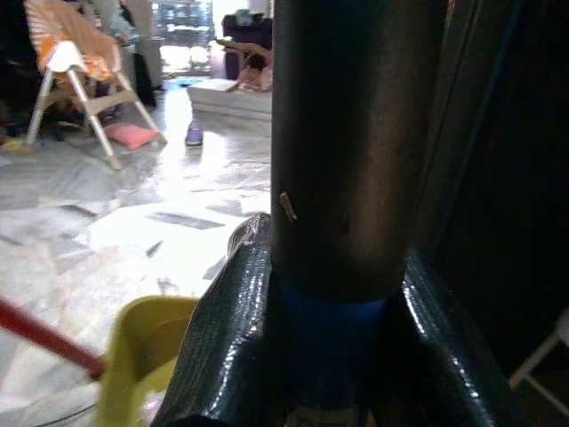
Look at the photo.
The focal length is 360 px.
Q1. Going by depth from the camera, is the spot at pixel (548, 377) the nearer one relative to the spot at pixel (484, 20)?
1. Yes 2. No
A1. 2

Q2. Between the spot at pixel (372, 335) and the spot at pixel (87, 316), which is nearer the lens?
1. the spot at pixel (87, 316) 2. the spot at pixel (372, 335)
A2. 2

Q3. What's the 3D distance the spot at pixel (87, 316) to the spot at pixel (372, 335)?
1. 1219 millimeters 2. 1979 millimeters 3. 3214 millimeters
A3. 1

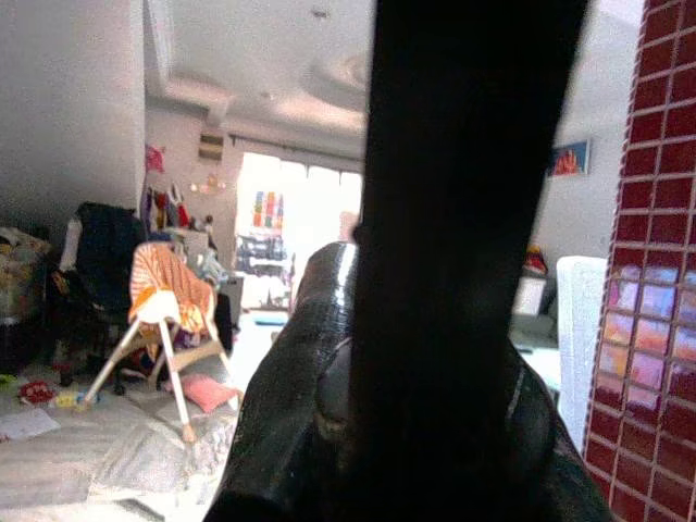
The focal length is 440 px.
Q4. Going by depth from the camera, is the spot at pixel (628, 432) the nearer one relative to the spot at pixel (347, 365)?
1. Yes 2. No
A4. 2

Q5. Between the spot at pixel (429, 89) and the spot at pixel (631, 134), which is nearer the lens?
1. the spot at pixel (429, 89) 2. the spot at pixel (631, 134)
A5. 1

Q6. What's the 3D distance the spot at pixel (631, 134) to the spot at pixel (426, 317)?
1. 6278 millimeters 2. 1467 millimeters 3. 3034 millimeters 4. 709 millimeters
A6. 4

